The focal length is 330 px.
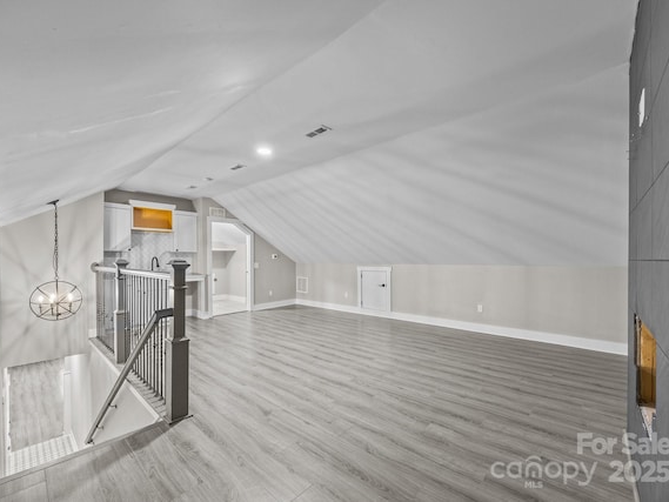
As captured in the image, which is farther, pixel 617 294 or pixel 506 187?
pixel 617 294

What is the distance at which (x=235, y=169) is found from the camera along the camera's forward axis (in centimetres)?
501

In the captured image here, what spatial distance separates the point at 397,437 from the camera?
2493mm

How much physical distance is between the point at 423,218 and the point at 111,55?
459 centimetres

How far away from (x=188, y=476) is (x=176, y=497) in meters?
0.17

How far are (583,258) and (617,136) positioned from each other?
231 centimetres

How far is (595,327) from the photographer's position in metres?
4.83

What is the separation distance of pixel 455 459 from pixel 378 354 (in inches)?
92.2

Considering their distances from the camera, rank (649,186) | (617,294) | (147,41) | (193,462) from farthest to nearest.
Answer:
1. (617,294)
2. (193,462)
3. (649,186)
4. (147,41)

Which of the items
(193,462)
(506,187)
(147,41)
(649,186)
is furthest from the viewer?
(506,187)

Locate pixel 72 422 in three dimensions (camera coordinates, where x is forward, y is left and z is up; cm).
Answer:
(640, 524, -342)

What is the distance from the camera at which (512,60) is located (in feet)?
7.48

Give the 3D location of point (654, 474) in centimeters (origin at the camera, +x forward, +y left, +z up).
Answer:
(132, -122, -86)

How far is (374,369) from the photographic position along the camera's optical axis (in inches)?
156

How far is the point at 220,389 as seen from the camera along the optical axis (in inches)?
132

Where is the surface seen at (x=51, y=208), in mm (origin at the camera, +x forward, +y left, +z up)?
(4926, 4371, 654)

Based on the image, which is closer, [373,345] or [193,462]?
[193,462]

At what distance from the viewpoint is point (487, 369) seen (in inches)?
157

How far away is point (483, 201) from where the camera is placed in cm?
424

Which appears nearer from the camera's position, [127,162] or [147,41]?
[147,41]

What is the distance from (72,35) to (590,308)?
6.06m

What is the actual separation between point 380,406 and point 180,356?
5.92 ft

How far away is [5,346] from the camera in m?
4.73
